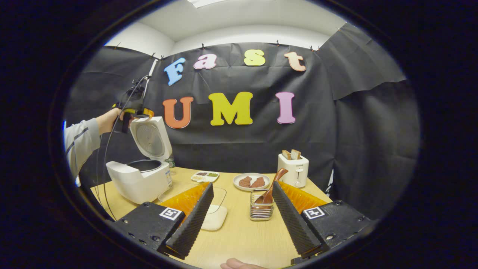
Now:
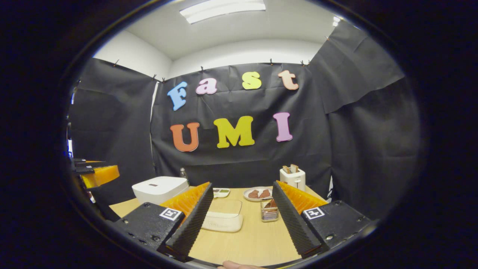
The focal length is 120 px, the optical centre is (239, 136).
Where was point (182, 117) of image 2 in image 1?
[176, 92]
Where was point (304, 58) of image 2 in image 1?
[313, 44]
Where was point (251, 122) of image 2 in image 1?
[250, 99]
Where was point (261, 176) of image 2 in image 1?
[256, 160]
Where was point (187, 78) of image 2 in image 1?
[186, 55]
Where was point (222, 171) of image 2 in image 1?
[213, 152]
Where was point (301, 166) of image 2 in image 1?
[303, 153]
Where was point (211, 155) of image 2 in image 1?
[203, 133]
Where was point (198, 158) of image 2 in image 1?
[189, 136]
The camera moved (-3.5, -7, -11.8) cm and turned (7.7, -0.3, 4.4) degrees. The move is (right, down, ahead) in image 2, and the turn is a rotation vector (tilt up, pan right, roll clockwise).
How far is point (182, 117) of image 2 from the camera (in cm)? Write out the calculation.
Same point in image 1: (176, 92)
Lens distortion: too large to triangulate
Depth ≈ 111.9 cm
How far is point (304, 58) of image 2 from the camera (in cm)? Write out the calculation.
Same point in image 1: (313, 44)
Lens distortion: too large to triangulate
Depth ≈ 111.9 cm
